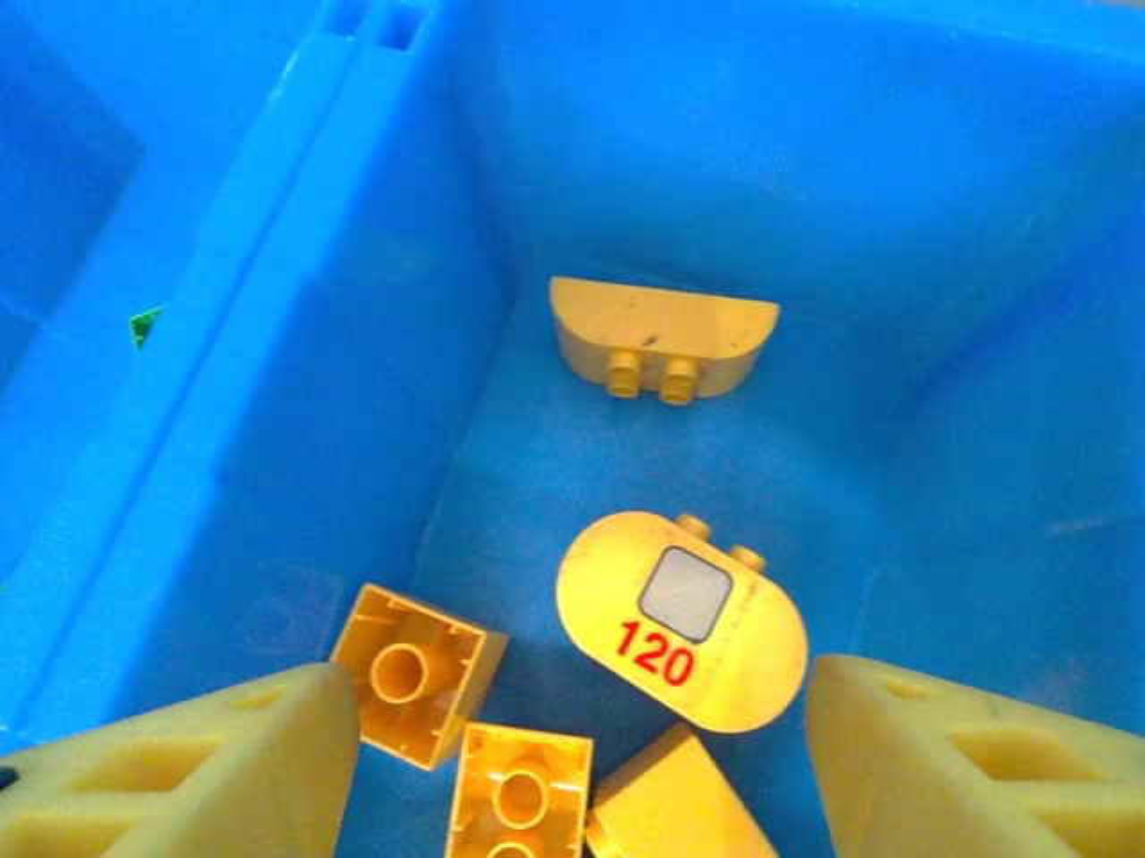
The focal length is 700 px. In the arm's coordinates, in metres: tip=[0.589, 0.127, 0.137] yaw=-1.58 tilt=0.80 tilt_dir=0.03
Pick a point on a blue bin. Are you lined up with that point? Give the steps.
Blue bin: pixel (351, 406)
Where the gripper would land if it went straight down: (597, 691)
Gap right in the image: about -0.047 m
Gap up in the image: about 0.055 m
Image right, in the arm's axes = (cos(yaw), sin(yaw)) = (cos(-1.58), sin(-1.58)) = (-0.009, -1.000)
Image up, in the arm's axes = (-sin(yaw), cos(yaw)) = (1.000, -0.009)
Move = gap right * image right + gap up * image up = -0.047 * (-0.009, -1.000) + 0.055 * (1.000, -0.009) = (0.055, 0.047) m
New position = tip + move = (0.589, 0.127) + (0.055, 0.047) = (0.644, 0.174) m
Length of the move = sqrt(0.055^2 + 0.047^2) = 0.072 m
Lined up (within 0.02 m)? 0.072 >= 0.02, so no
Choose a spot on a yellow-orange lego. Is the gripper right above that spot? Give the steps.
Yellow-orange lego: pixel (686, 347)
Where the gripper would land if it went straight down: (597, 691)
Gap right in the image: about 0.027 m
Gap up in the image: about 0.088 m
Image right, in the arm's axes = (cos(yaw), sin(yaw)) = (cos(-1.58), sin(-1.58)) = (-0.009, -1.000)
Image up, in the arm's axes = (-sin(yaw), cos(yaw)) = (1.000, -0.009)
Move = gap right * image right + gap up * image up = 0.027 * (-0.009, -1.000) + 0.088 * (1.000, -0.009) = (0.088, -0.028) m
New position = tip + move = (0.589, 0.127) + (0.088, -0.028) = (0.677, 0.099) m
Length of the move = sqrt(0.088^2 + (-0.028)^2) = 0.092 m
Lined up (within 0.02 m)? 0.092 >= 0.02, so no
